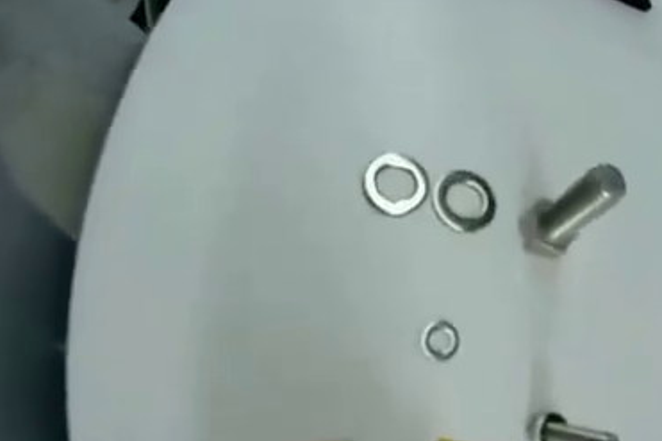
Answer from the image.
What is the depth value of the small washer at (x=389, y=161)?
20 centimetres
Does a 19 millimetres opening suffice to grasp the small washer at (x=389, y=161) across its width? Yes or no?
No
